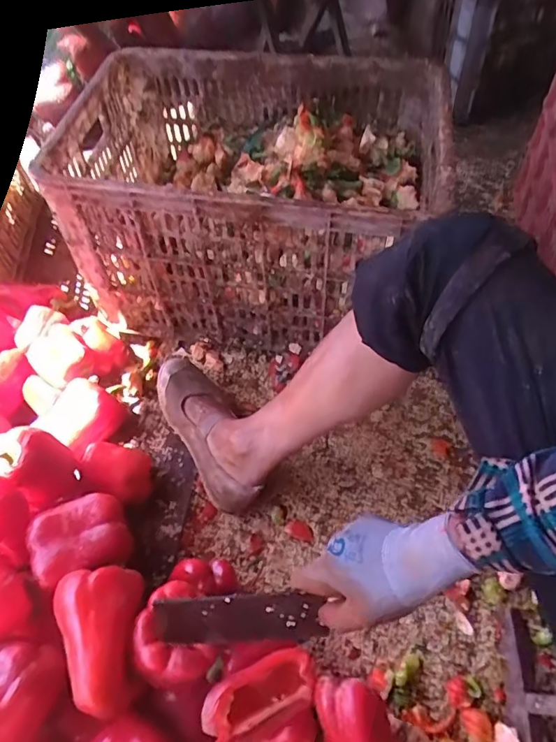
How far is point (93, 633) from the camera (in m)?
0.47
